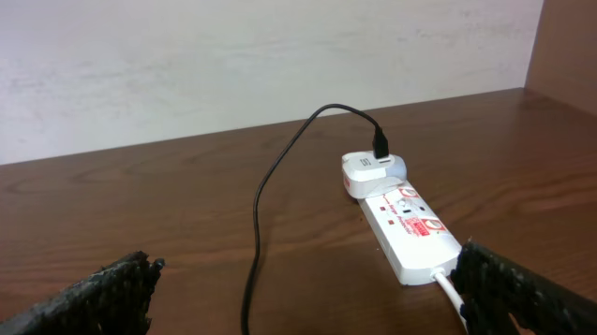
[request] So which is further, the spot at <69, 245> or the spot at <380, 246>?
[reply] the spot at <69, 245>
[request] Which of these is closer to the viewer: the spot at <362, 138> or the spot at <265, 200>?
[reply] the spot at <265, 200>
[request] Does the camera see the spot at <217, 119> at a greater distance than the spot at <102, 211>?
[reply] yes
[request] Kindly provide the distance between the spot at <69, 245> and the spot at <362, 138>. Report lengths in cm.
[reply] 44.7 cm
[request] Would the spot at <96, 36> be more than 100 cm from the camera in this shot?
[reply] no
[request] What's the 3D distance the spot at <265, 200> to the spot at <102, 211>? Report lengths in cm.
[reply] 23.6 cm
